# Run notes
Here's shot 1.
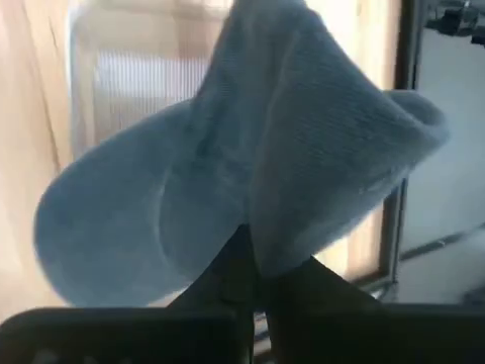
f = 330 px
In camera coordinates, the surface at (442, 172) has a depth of 2111 mm.
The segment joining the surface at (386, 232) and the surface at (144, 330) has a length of 505 mm.
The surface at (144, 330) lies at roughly 34 mm from the camera.
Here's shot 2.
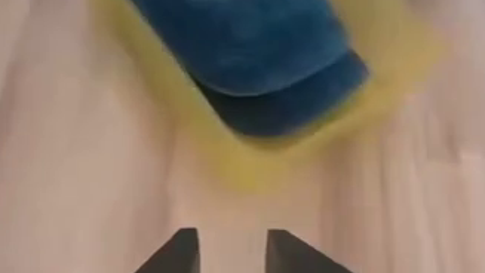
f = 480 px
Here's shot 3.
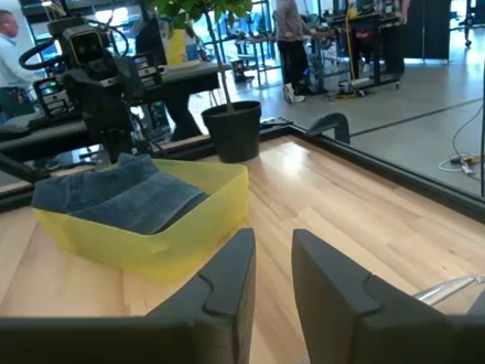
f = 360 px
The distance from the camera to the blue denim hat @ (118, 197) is 457 mm.
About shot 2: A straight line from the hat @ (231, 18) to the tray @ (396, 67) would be 140 mm long.
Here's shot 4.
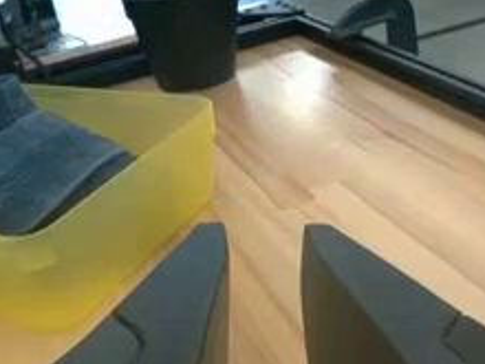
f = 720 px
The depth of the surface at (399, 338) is 72 mm.
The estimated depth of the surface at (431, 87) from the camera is 608 mm.
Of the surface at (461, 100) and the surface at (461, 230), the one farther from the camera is the surface at (461, 100).
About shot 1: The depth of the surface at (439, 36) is 1788 mm.
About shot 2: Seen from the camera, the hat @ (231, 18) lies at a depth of 355 mm.
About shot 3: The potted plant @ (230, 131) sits 682 mm from the camera.
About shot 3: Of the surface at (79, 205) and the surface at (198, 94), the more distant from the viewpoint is the surface at (198, 94).
